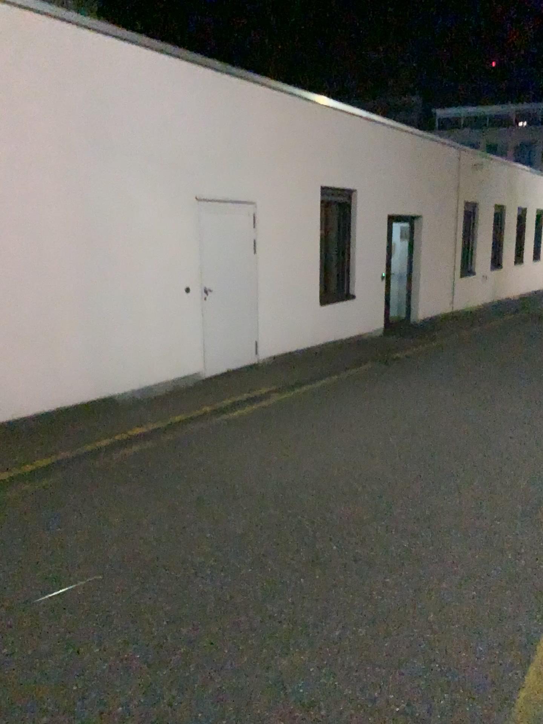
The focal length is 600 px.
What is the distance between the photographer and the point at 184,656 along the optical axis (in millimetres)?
2311

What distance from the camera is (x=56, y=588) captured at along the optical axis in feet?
9.20

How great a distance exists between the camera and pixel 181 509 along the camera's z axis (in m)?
3.65

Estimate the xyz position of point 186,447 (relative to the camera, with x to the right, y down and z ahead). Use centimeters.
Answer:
(-66, 74, 479)

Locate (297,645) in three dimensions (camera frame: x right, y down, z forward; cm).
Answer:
(10, 114, 238)

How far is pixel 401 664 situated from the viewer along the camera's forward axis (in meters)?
2.26

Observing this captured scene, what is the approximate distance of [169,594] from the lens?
2.74 m

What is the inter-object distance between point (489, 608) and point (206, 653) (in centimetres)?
122

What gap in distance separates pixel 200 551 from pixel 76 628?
2.54ft

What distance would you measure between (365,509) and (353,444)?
47.1 inches

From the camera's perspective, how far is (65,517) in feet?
11.7

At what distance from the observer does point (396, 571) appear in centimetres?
291

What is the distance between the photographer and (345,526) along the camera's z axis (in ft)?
11.2

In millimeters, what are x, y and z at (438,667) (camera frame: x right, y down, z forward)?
(622, 1160, 2238)

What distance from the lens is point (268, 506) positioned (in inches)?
145

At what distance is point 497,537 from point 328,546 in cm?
93
